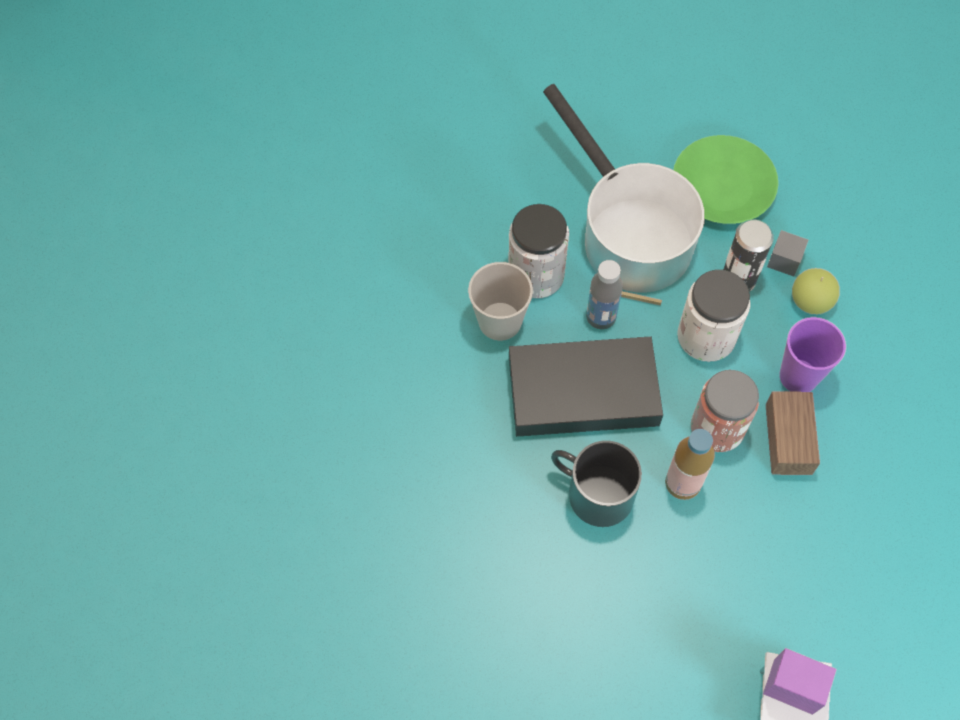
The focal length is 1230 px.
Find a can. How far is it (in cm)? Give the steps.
Pixel: (749, 251)
Endpoints: (738, 275), (760, 221)
Apparent size = √((760 - 738)² + (275 - 221)²) = 58 px
Real size ≈ 8.6 cm
Depth = focal length · real size / apparent size = 1230 · 8.6 / 58 = 182.4 cm
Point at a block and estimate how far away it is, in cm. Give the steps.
Pixel: (799, 681)
Endpoints: (771, 670), (828, 693)
Apparent size = √((828 - 771)² + (693 - 670)²) = 61 px
Real size ≈ 7.1 cm
Depth = focal length · real size / apparent size = 1230 · 7.1 / 61 = 143.2 cm
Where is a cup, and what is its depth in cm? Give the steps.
Pixel: (500, 299)
Endpoints: (484, 333), (510, 264)
Apparent size = √((510 - 484)² + (333 - 264)²) = 74 px
Real size ≈ 10.7 cm
Depth = focal length · real size / apparent size = 1230 · 10.7 / 74 = 177.9 cm
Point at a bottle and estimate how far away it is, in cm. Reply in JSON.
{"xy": [604, 296], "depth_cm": 173.7}
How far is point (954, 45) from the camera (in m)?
2.046
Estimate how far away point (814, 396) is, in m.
1.778
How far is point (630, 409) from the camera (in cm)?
172.6
